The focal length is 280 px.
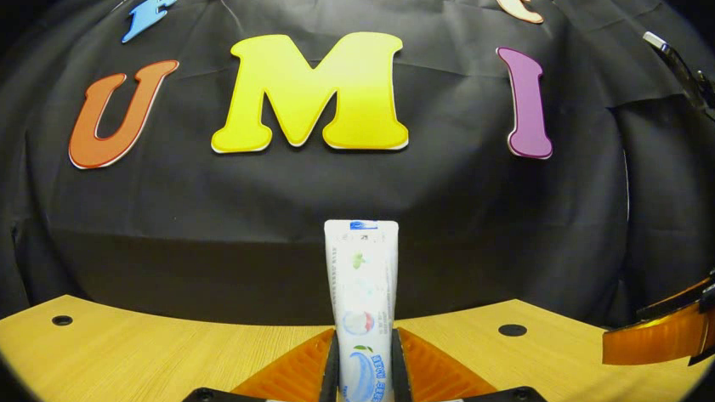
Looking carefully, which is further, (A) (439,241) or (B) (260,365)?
(A) (439,241)

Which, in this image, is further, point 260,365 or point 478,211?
point 478,211

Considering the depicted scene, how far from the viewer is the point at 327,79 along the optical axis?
46.0 centimetres

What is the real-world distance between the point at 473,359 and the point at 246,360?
0.994 feet

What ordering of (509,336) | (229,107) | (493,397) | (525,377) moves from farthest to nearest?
(229,107), (509,336), (525,377), (493,397)

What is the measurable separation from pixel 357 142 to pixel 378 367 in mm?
404

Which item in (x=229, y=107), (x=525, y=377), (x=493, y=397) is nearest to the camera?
(x=493, y=397)

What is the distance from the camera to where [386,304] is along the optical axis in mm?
121

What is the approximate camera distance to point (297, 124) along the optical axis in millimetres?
447

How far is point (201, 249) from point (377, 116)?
1.304 ft

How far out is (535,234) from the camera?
1.606ft

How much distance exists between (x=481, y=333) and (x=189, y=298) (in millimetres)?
503

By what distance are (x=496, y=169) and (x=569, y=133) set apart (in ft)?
0.860

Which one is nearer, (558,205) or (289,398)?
(289,398)

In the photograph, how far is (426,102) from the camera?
48.5 cm

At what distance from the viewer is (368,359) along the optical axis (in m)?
0.109

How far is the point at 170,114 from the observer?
41.5cm

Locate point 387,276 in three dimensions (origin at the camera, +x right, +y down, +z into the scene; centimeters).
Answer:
(1.4, 4.1, 12.5)

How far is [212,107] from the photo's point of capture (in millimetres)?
429

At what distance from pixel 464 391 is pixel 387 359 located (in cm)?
4.9

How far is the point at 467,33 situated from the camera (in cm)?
51.9

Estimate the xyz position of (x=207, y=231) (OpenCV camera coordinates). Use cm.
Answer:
(-24.8, 5.2, 39.7)

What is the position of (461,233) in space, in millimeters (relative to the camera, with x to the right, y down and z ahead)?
(189, 65, 466)
